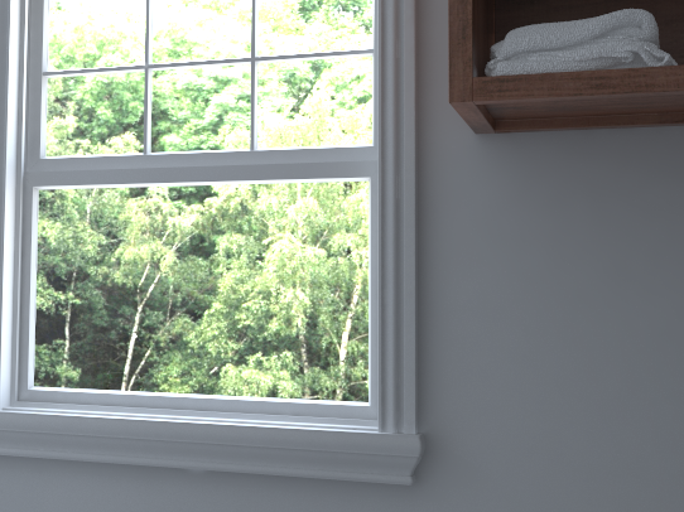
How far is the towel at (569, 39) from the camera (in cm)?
191.0
